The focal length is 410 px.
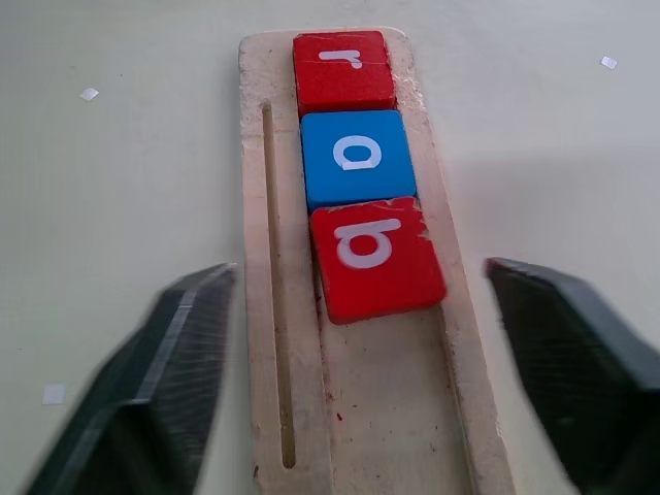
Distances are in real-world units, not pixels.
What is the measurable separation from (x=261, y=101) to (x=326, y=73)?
0.023m

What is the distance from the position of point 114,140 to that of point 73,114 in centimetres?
1.9

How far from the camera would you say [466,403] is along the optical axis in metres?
0.100

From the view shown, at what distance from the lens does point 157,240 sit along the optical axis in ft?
0.388

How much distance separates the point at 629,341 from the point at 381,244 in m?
0.059

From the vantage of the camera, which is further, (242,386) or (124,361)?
(242,386)

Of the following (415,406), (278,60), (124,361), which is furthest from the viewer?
(278,60)

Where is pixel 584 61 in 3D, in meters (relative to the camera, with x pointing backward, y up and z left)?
(-0.153, 0.071, -0.099)

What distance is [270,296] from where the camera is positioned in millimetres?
109

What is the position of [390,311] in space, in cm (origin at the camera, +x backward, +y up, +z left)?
(-10.4, -1.7, -1.7)

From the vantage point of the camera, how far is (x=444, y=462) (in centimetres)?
9.6

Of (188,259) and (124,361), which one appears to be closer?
(124,361)

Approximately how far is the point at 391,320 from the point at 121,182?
0.092 meters

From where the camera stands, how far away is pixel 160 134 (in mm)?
133

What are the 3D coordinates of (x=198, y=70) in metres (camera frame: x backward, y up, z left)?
(-0.143, 0.062, 0.044)

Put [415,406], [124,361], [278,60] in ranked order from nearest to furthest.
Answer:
[124,361] < [415,406] < [278,60]

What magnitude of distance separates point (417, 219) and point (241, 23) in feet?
0.342

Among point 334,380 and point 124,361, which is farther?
point 334,380

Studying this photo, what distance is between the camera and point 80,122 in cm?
13.5

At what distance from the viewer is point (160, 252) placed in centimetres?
11.7

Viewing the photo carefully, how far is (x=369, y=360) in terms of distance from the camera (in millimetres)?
104

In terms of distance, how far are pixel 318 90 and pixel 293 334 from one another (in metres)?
0.078

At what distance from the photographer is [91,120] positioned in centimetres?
13.5
